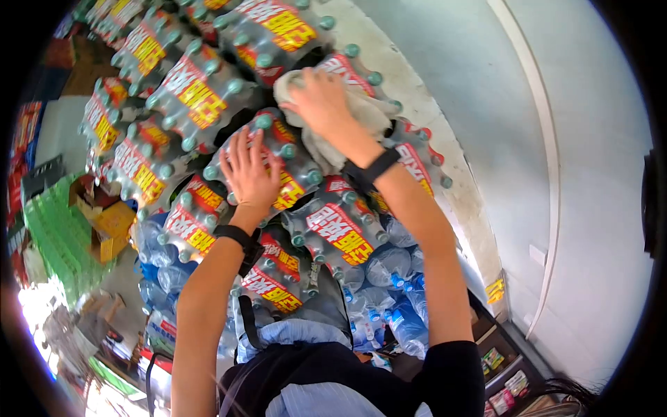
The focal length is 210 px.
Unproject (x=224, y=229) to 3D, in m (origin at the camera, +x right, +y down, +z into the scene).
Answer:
(-0.165, 0.038, 0.296)

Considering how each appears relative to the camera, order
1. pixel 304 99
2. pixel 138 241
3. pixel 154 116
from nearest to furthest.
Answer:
pixel 304 99
pixel 154 116
pixel 138 241

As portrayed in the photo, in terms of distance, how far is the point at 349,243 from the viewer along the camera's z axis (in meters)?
0.449

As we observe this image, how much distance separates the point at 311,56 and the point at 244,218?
0.343 meters

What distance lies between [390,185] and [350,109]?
0.132 meters

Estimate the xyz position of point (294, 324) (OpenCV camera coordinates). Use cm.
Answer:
(-7.9, 24.8, 38.6)

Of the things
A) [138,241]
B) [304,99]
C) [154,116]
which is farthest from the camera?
[138,241]

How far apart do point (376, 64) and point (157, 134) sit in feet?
1.899

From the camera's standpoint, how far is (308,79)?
0.910 feet

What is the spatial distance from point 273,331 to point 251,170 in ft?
1.047

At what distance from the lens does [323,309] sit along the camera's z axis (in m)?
0.525

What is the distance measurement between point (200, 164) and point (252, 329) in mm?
389

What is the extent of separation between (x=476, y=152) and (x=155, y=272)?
157.8 cm

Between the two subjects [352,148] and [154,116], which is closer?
[352,148]

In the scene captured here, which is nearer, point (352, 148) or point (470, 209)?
point (352, 148)

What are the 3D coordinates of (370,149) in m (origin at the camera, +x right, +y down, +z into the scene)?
(0.053, -0.077, 0.286)

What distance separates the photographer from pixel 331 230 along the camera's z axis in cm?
43.1

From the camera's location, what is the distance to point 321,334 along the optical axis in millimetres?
389

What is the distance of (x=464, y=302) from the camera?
0.682 feet

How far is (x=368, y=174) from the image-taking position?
0.299 m

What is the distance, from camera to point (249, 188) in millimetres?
342

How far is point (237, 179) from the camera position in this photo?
0.337 metres

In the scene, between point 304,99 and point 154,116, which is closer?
point 304,99
